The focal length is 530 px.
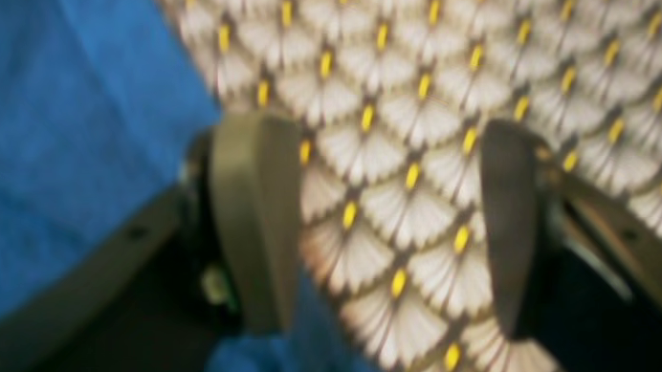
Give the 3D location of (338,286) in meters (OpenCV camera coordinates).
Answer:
(0.003, 0.033, 0.173)

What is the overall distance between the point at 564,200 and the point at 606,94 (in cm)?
15.1

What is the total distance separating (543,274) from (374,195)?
10.4cm

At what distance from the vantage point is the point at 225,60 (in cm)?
20.9

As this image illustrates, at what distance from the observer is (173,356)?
0.086 m

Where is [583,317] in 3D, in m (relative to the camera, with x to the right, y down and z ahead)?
(0.039, 0.020, 0.077)

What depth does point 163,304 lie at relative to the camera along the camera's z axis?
82 millimetres

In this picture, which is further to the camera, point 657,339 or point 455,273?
point 455,273

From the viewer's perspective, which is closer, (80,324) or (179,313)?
(80,324)

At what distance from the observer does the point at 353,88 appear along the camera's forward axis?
8.09 inches

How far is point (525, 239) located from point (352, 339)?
0.092 metres

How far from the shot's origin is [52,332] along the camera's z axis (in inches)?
2.57

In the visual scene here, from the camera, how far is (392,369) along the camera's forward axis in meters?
0.162

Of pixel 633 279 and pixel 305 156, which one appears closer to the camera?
pixel 633 279

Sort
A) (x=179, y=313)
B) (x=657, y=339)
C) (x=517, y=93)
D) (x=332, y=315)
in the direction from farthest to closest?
1. (x=517, y=93)
2. (x=332, y=315)
3. (x=179, y=313)
4. (x=657, y=339)

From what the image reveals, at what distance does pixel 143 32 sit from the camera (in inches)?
8.35

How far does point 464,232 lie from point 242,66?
0.347 feet

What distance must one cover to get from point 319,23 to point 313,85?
3.1 centimetres

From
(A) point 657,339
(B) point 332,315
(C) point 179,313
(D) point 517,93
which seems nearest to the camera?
(A) point 657,339

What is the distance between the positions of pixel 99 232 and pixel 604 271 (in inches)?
5.96

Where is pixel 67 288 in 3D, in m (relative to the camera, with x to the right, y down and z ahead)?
(-0.035, 0.014, 0.074)

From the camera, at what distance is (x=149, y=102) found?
19.8cm

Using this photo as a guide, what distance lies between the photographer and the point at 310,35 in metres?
0.215
